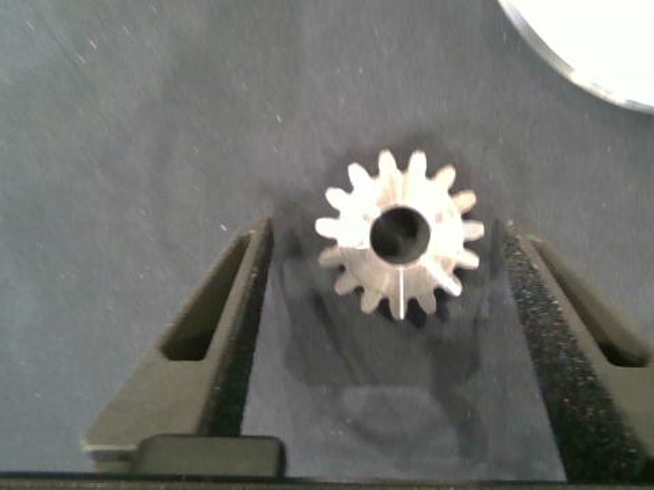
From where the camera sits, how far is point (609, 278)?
13.6 cm

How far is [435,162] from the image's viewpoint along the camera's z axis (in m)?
0.13

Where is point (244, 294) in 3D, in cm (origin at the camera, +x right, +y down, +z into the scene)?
(-1.7, 1.0, 9.3)

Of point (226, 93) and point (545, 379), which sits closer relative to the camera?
point (545, 379)

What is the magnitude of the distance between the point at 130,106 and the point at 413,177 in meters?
0.09

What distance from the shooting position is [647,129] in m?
0.13

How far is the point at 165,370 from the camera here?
76mm

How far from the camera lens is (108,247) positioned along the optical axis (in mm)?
138

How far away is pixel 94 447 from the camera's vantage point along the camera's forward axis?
0.07 m

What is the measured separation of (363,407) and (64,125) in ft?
0.41

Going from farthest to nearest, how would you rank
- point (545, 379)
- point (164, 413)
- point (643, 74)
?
1. point (643, 74)
2. point (545, 379)
3. point (164, 413)

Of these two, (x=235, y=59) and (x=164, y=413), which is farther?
(x=235, y=59)

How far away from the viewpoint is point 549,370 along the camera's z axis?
0.09 meters

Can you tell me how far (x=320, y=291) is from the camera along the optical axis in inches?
5.43

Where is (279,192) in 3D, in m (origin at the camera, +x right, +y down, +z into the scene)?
(-0.014, -0.016, 0.135)

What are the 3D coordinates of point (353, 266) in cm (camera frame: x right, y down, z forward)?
(0.7, 0.5, 11.1)

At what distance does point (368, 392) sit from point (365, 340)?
17mm

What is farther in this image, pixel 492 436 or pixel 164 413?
pixel 492 436

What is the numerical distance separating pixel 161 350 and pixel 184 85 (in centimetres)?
8.4

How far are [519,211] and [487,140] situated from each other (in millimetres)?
24

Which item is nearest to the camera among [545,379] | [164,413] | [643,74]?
[164,413]

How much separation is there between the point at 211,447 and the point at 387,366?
8.5cm

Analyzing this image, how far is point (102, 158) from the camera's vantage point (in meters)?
0.14
